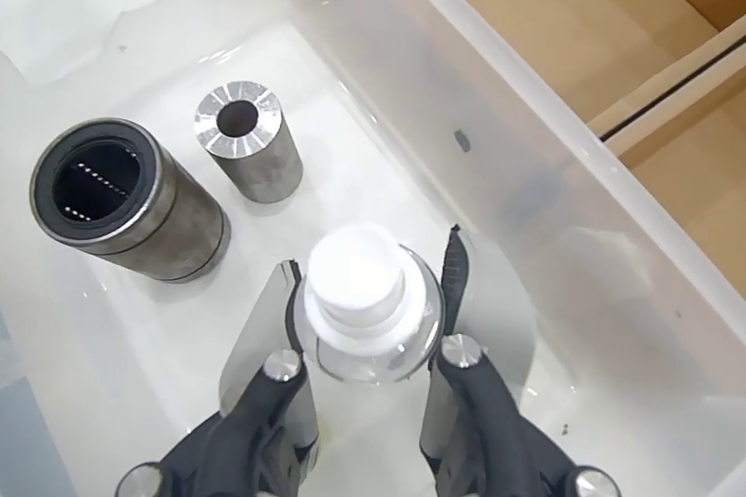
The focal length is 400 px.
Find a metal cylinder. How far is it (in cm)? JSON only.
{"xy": [110, 193], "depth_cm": 17.1}
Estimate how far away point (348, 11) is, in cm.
18.0
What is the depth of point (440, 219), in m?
0.210
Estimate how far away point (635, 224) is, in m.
0.109
